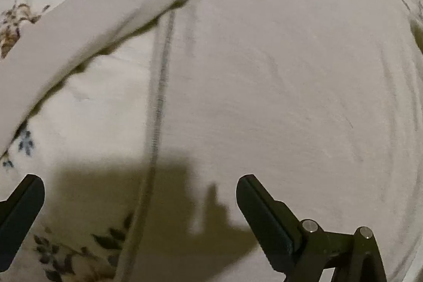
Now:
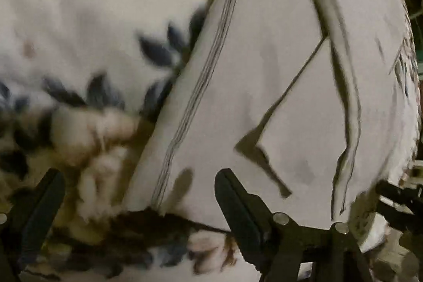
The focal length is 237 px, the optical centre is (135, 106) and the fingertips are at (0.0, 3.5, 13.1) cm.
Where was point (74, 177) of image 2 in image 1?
out of view
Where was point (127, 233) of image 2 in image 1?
out of view
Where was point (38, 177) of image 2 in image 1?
out of view
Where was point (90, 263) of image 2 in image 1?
out of view
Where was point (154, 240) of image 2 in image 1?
out of view
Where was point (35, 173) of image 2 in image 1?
out of view
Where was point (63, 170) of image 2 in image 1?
out of view
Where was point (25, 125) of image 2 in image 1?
[58, 260]
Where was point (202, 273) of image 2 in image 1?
out of view
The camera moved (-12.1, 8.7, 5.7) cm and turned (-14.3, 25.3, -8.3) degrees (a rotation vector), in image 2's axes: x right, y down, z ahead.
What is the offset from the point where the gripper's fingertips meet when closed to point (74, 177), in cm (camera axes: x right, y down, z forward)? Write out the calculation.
Same point in image 1: out of view, so can't triangulate
Depth ~ 11.5 cm
Right of the camera ~ -3.1 cm
Down from the camera ~ 3.6 cm
Offset = (right, down, depth) - fingertips = (-3.1, 3.6, 11.5) - (0.0, 3.5, 13.1) = (-3.1, 0.1, -1.6) cm
If I closed now, would that point be between the fingertips? maybe
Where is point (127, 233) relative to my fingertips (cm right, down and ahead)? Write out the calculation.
Same point in image 1: out of view, so can't triangulate
Depth ~ 11.9 cm
Right of the camera ~ -0.5 cm
Down from the camera ~ 7.1 cm
Offset = (right, down, depth) - fingertips = (-0.5, 7.1, 11.9) - (0.0, 3.5, 13.1) = (-0.5, 3.6, -1.2) cm
If I closed now, would that point be between the fingertips? no
